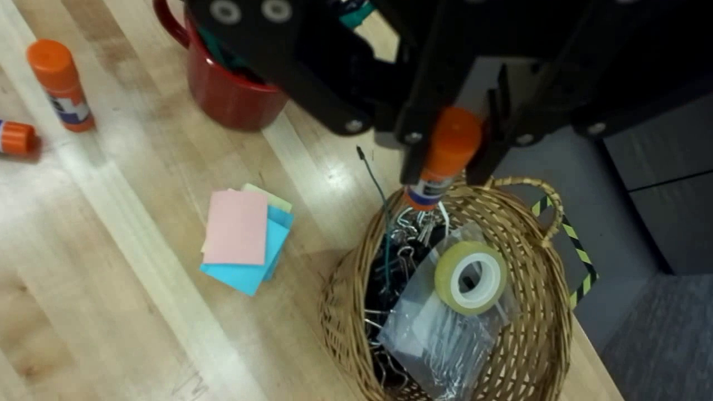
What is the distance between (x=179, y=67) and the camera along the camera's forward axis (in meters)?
0.34

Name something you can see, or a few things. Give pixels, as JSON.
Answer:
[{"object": "wicker basket", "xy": [548, 267]}, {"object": "orange-capped glue stick", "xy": [449, 142]}, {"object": "tape roll", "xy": [448, 267]}]

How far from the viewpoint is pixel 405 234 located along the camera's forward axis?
1.182ft
